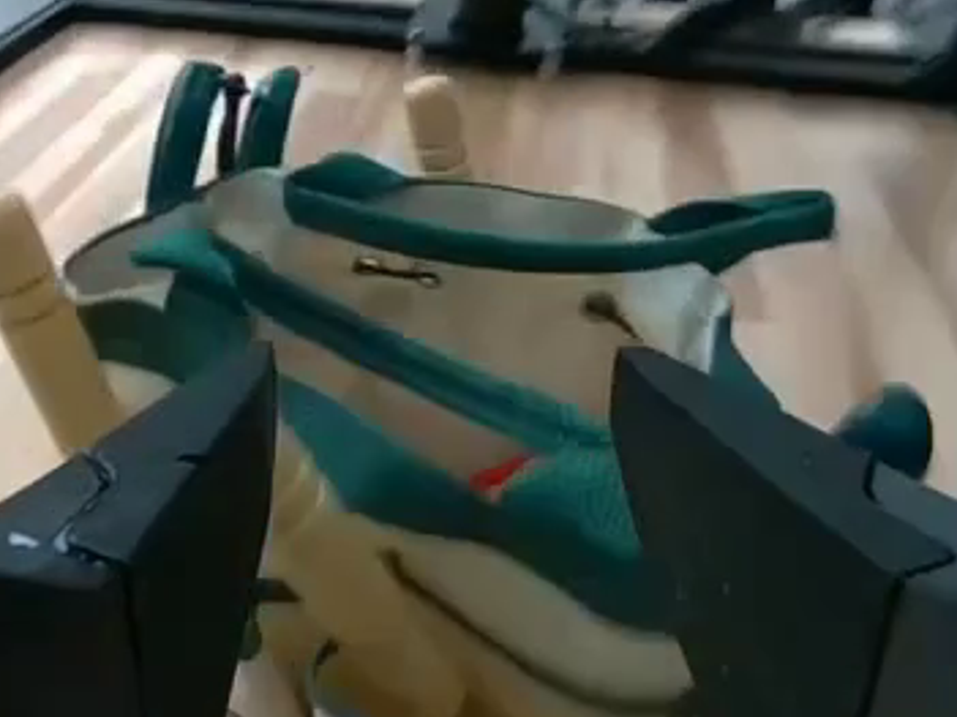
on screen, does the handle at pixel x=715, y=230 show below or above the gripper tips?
Above.

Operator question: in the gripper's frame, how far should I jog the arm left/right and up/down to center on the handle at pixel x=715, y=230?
Right by 3.4 inches, down by 0.9 inches.

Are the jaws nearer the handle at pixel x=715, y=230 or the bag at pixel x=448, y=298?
The bag.

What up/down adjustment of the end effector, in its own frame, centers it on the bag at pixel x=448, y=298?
Down by 1.7 inches.

